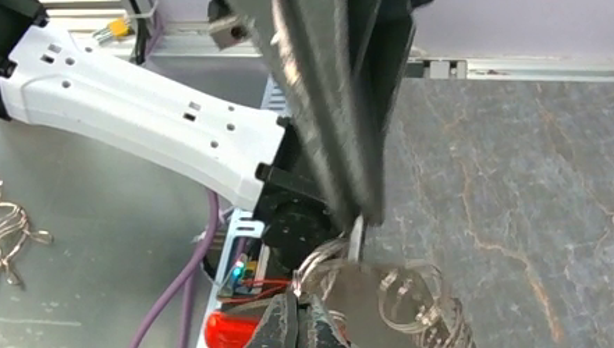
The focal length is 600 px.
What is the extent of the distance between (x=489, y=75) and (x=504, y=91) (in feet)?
0.145

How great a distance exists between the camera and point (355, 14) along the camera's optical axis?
17.7cm

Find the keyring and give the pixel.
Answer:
(425, 320)

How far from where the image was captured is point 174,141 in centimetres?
42.5

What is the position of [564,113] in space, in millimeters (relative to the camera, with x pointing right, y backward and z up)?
(258, -611, 59)

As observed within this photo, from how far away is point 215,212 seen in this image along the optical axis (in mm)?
580

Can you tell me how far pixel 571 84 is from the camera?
633mm

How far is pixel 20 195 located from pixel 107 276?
0.157m

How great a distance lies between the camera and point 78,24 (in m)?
0.804

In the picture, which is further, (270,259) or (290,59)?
(270,259)

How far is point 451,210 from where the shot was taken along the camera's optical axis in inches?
22.03

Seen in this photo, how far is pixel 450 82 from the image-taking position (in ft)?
2.157

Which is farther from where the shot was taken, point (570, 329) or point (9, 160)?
point (9, 160)

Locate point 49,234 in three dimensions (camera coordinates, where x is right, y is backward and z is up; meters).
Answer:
(-0.258, -0.597, -0.061)

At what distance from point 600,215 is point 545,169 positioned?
0.067m

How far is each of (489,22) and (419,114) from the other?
0.150 meters

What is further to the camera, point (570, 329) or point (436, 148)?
point (436, 148)

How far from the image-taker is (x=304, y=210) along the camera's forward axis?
0.424 meters
